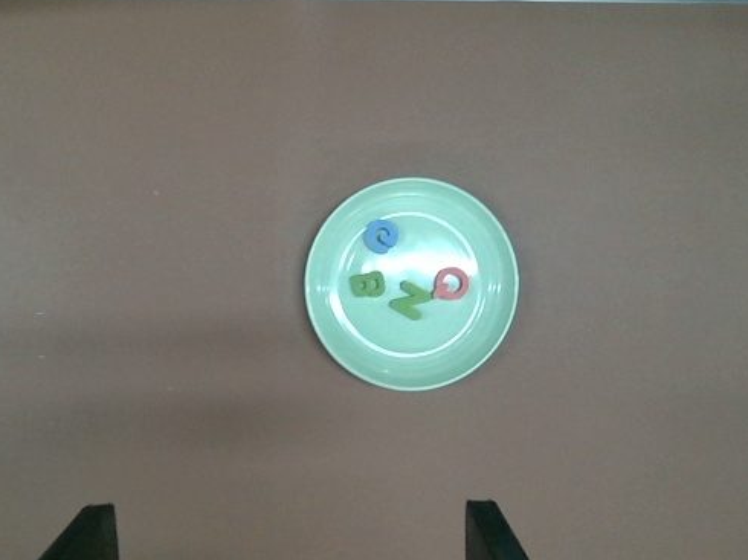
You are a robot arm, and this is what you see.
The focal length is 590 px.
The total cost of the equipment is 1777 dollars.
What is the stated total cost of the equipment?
1777 dollars
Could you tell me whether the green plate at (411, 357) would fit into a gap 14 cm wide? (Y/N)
N
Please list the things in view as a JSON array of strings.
["light green plate", "blue letter-shaped piece", "green letter B", "green letter-shaped piece resembling N or Z", "red letter-shaped piece", "brown surface", "dark gripper fingers"]
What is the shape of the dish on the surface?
Round
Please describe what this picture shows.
A light green plate holding four colourful letter-shaped pieces rests on a plain brown surface, with two dark gripper fingers visible at the bottom edge.
